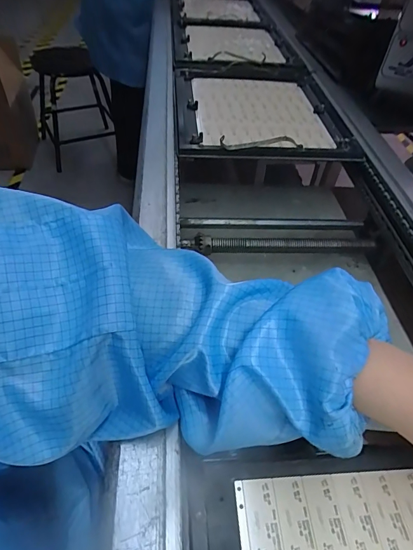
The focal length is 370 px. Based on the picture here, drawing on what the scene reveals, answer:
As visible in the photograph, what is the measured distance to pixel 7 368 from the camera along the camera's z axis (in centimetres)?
20.8

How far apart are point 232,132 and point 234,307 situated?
1.302 ft

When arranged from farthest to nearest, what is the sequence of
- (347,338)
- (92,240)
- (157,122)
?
(157,122) → (92,240) → (347,338)

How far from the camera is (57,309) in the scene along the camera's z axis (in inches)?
8.76

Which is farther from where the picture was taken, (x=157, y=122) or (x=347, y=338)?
(x=157, y=122)

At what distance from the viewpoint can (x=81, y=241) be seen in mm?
229

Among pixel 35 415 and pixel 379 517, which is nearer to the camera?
pixel 35 415

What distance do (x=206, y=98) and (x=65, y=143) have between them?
58.21 inches

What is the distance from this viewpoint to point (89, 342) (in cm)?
21.0

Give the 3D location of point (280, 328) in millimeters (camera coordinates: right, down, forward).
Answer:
(42, 31, 214)

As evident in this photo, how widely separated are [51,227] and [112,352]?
88 mm

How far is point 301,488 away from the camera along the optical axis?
24.5cm

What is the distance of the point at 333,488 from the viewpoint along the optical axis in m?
0.246

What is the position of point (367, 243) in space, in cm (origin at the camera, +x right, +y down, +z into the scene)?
(22.7, -4.4, 52.6)

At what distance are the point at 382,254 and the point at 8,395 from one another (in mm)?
495

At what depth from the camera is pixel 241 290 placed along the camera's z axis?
229 mm

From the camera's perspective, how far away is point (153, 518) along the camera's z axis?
0.221 metres

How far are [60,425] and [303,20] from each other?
1089 mm

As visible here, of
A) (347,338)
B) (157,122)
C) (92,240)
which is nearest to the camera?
(347,338)

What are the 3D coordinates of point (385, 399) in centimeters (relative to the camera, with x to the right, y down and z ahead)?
(9.7, 6.8, 20.2)

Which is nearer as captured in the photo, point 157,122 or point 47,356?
point 47,356

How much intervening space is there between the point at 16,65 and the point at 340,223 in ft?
5.663

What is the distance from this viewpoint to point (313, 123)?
61.4 centimetres
